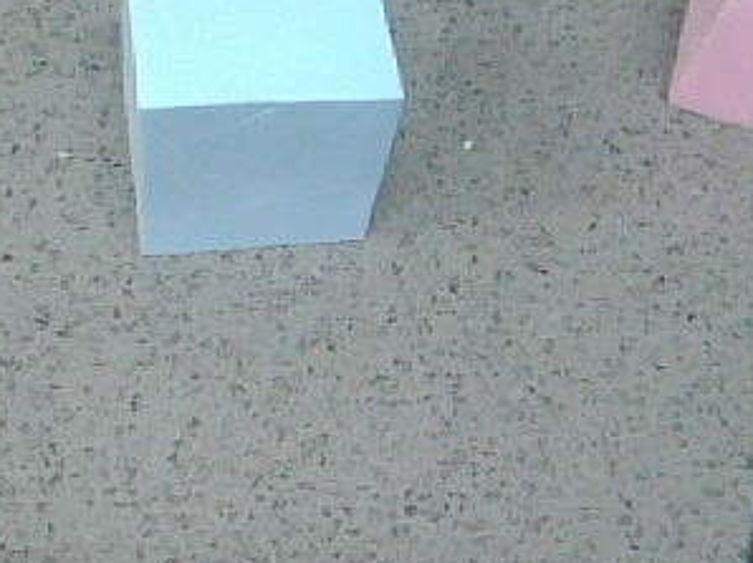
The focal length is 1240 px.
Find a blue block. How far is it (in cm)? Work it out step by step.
Pixel: (264, 84)
Endpoints: (124, 87), (394, 67)
Span in the image = √((394 − 124)² + (87 − 67)²) = 271 px
True span ≈ 6.1 cm
Distance from the camera = focal length × true span / span in the image = 1240 × 6.1 / 271 = 27.9 cm
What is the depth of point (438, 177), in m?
0.343
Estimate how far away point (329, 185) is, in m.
0.305
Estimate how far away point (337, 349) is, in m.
0.312
